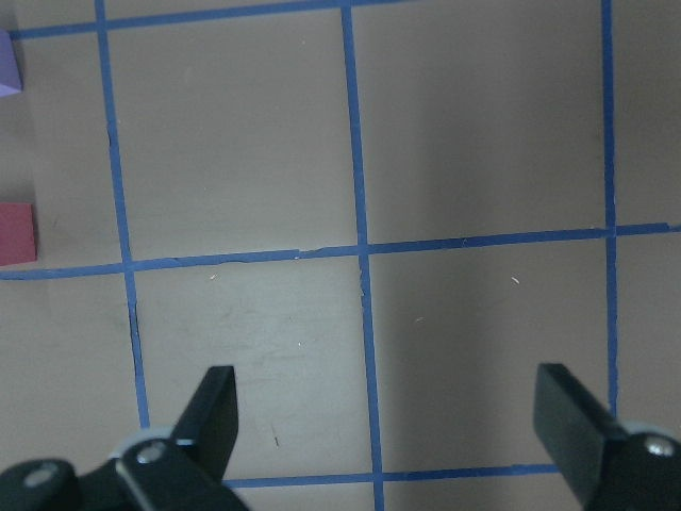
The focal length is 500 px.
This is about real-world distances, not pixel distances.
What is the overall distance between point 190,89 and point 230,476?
0.399m

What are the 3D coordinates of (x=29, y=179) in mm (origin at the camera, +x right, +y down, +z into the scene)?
(-325, -76, 503)

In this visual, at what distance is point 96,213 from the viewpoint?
0.503 metres

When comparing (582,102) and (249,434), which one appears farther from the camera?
(249,434)

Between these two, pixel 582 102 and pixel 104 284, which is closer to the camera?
pixel 582 102

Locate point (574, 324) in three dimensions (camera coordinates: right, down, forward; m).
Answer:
(0.223, 0.070, 0.493)

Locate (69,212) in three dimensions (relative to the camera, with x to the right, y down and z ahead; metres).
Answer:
(-0.284, -0.042, 0.504)

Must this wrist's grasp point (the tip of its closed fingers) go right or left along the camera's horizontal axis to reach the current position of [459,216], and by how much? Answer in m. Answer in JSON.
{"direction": "right", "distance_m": 0.096}

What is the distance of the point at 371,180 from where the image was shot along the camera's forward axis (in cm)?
48.8

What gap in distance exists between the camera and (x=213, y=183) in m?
0.495

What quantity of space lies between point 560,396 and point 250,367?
1.394 ft

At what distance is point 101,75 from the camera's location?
1.604ft

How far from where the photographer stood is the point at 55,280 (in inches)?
20.16

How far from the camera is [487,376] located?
502 millimetres

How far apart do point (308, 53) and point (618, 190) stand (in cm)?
32.7

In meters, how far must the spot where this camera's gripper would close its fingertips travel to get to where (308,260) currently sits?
0.345

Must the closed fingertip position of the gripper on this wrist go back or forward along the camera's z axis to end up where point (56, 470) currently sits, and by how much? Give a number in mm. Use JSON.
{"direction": "back", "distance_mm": 66}

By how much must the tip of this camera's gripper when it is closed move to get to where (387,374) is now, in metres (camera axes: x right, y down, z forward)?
(0.028, 0.084, 0.348)

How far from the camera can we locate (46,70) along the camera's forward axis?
491 millimetres

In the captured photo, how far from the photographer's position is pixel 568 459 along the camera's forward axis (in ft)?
0.397

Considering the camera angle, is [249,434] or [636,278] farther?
[249,434]

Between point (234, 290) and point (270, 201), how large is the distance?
9.7 centimetres

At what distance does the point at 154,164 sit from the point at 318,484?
37.0cm

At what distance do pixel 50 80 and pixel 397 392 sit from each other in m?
0.468

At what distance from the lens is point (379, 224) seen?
49.2cm
